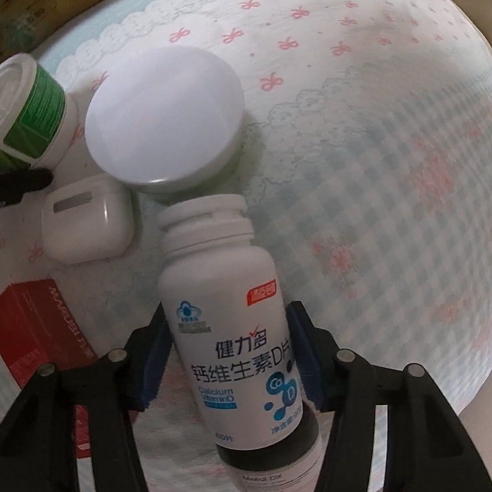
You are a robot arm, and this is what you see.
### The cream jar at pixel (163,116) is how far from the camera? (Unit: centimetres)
8.0 centimetres

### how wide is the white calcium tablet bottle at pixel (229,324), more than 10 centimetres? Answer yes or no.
no

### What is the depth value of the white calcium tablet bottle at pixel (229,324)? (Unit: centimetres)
7.5 centimetres

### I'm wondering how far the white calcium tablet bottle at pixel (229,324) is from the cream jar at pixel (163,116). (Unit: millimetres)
75 millimetres

